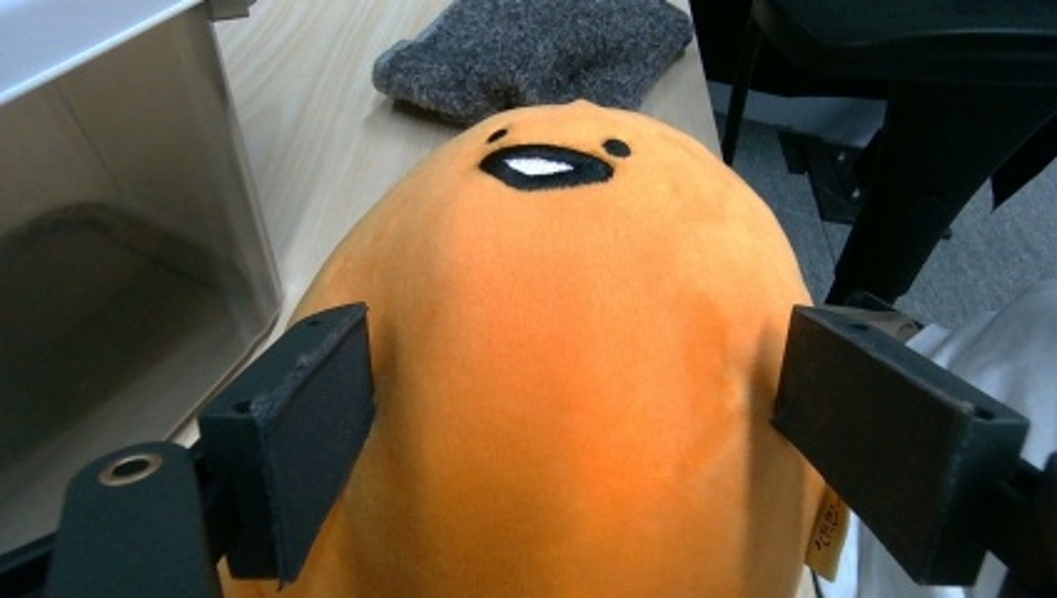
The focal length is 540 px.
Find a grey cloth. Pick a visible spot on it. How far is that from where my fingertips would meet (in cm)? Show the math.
Where the fingertips would meet: pixel (574, 335), depth: about 11.4 cm
Grey cloth: pixel (537, 56), depth: about 27.9 cm
Ahead = object depth - fingertip depth = 27.9 - 11.4 = 16.5 cm
Right of the fingertips: about -0.5 cm
Down from the fingertips: about -13.3 cm
Total distance = sqrt(ahead^2 + right^2 + down^2) = sqrt(16.5^2 + (-0.5)^2 + (-13.3)^2) = 21.2 cm
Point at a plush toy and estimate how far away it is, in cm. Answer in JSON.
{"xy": [562, 374], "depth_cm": 7.4}
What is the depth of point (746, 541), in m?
0.079
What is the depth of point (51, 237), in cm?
10.8
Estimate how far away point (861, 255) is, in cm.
43.5
